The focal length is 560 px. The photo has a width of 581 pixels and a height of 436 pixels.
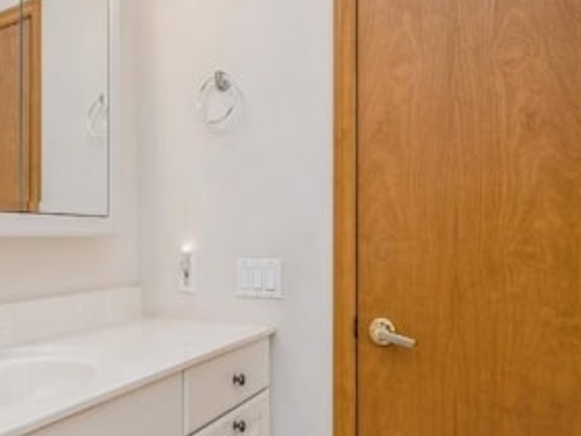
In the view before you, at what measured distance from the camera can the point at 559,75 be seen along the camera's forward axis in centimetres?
142

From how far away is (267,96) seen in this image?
1.65m

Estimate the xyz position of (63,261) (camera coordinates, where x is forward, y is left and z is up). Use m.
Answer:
(1.51, 0.66, -0.13)

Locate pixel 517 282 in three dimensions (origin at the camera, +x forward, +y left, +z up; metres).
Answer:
(1.44, -0.50, -0.15)

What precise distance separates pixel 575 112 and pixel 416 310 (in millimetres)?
559

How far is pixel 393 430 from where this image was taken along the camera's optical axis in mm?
1523

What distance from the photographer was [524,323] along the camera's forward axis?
1.44m

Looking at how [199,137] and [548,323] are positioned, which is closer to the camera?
[548,323]

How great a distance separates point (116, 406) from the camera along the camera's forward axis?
3.20ft

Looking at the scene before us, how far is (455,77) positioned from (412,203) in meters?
0.32

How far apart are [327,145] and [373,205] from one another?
0.66 feet

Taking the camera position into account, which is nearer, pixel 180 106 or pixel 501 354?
pixel 501 354

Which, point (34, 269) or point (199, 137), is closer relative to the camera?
point (34, 269)

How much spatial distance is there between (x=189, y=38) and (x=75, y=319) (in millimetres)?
940

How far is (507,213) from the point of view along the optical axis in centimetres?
145

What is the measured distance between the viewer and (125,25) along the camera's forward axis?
5.82ft

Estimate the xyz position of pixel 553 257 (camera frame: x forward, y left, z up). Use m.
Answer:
(1.42, -0.56, -0.09)

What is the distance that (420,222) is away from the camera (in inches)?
59.4

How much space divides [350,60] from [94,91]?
0.73 meters

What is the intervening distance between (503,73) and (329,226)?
1.74ft

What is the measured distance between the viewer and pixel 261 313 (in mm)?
1644
